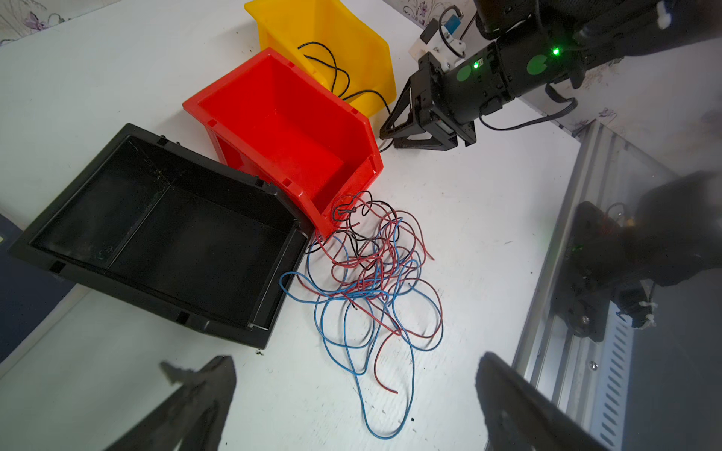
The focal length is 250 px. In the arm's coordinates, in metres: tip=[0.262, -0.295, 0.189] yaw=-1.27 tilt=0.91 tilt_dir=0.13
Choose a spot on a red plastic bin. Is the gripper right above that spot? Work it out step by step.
Red plastic bin: pixel (287, 133)
Spot straight below the gripper: (319, 352)
Offset right in the picture ≈ -0.057 m
Offset up in the picture ≈ 0.248 m
Picture right, in the arm's axes = (cos(yaw), sin(yaw)) = (cos(-1.27), sin(-1.27)) = (0.296, -0.955)
Picture up, in the arm's axes = (-sin(yaw), cos(yaw)) = (0.955, 0.296)
Move = offset right * picture right + offset up * picture up = -0.057 * (0.296, -0.955) + 0.248 * (0.955, 0.296) = (0.220, 0.128) m
Target = tip + move = (0.262, -0.295) + (0.220, 0.128) = (0.482, -0.167) m
Length of the move = sqrt(0.220^2 + 0.128^2) = 0.255 m
Lined up (within 0.02 m)? 0.255 >= 0.02, so no
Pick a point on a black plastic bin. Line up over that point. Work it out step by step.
Black plastic bin: pixel (169, 230)
Spot straight below the gripper: (319, 352)
Offset right in the picture ≈ -0.162 m
Offset up in the picture ≈ 0.108 m
Picture right, in the arm's axes = (cos(yaw), sin(yaw)) = (cos(-1.27), sin(-1.27)) = (0.296, -0.955)
Picture up, in the arm's axes = (-sin(yaw), cos(yaw)) = (0.955, 0.296)
Move = offset right * picture right + offset up * picture up = -0.162 * (0.296, -0.955) + 0.108 * (0.955, 0.296) = (0.055, 0.187) m
Target = tip + move = (0.262, -0.295) + (0.055, 0.187) = (0.317, -0.108) m
Length of the move = sqrt(0.055^2 + 0.187^2) = 0.195 m
Lined up before the move (within 0.02 m)? 0.195 >= 0.02, so no
